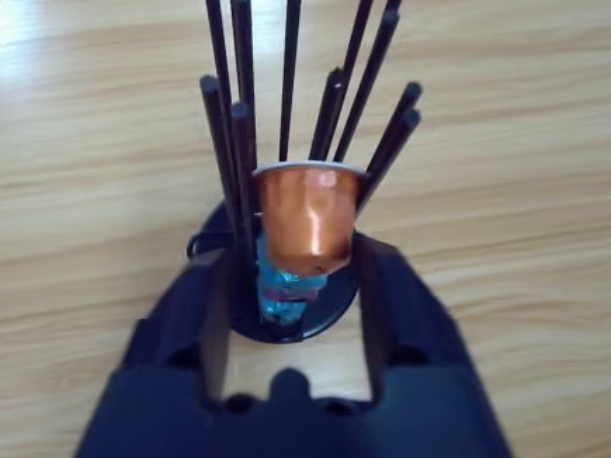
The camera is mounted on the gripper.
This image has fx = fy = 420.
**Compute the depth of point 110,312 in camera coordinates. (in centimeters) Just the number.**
25.6

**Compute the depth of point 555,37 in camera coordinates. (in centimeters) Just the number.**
36.9

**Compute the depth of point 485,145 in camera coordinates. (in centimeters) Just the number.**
32.7

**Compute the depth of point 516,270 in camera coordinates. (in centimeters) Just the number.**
29.6

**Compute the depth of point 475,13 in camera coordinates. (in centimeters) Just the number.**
36.8

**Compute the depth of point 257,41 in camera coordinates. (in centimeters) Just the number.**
33.4

